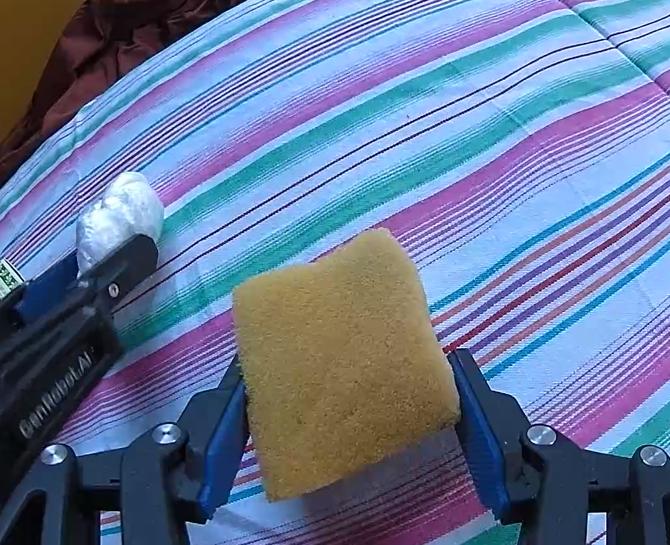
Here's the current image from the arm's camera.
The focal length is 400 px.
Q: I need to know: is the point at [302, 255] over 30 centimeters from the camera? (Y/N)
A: N
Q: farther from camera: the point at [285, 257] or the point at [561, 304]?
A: point at [285, 257]
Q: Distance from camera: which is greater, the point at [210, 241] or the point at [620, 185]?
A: point at [210, 241]
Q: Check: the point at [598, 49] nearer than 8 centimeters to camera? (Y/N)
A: N
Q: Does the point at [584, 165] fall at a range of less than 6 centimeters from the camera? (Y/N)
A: N
